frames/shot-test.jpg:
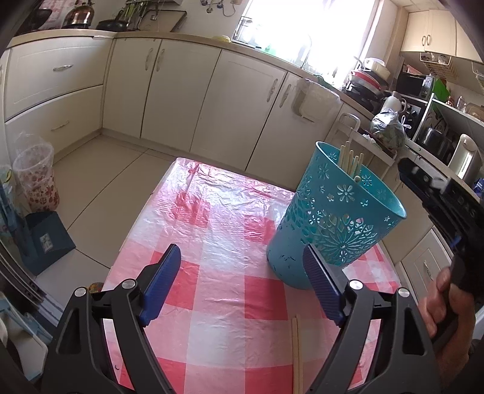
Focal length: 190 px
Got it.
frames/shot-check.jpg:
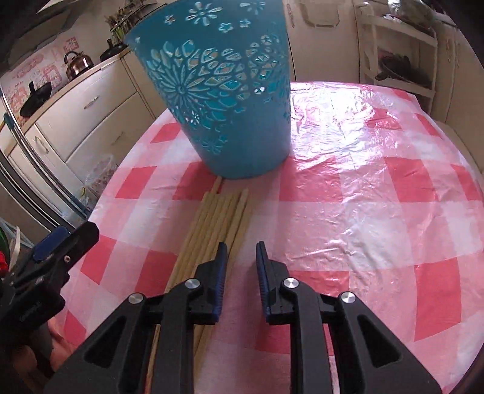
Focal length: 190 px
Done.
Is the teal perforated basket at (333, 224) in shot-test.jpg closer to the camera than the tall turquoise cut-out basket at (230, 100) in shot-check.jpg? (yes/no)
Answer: No
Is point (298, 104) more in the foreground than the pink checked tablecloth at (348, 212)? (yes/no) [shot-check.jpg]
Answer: No
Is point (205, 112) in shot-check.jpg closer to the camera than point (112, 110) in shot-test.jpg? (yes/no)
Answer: Yes
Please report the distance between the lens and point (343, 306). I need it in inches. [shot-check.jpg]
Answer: 2.4 inches
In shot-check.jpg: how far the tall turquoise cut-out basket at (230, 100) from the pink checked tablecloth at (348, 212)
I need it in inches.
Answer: 4.7 inches
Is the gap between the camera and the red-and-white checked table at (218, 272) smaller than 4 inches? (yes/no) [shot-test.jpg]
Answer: No
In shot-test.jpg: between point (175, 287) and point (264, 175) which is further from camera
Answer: Point (264, 175)
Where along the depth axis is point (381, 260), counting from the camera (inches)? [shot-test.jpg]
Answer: 13.0 inches
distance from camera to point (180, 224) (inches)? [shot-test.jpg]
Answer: 9.1 inches
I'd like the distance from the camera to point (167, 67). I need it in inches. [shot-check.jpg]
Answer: 3.5 inches
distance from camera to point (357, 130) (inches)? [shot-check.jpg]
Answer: 7.1 inches
